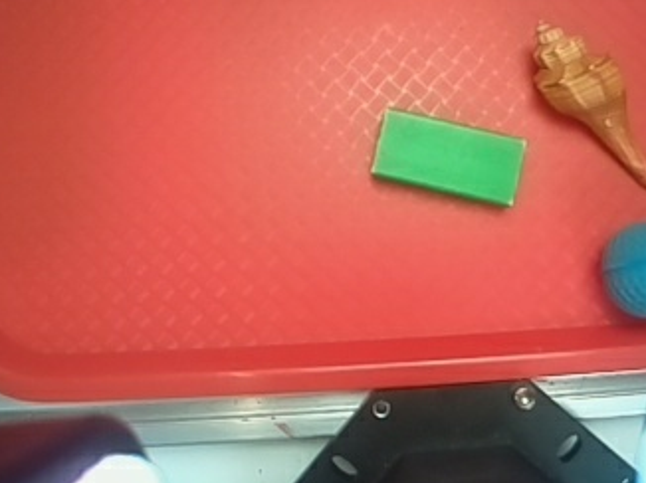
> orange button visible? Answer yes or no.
No.
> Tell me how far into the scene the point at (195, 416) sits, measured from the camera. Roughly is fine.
Roughly 29cm.
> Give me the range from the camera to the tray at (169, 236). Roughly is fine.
Roughly 29cm.
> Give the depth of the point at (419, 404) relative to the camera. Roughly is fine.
Roughly 27cm.
